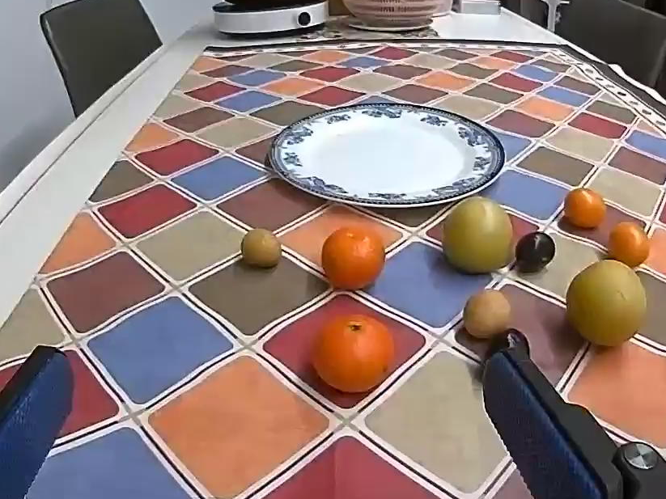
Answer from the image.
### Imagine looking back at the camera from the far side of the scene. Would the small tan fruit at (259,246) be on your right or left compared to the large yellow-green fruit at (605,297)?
right

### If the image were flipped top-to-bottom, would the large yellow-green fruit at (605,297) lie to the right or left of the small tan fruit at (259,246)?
right

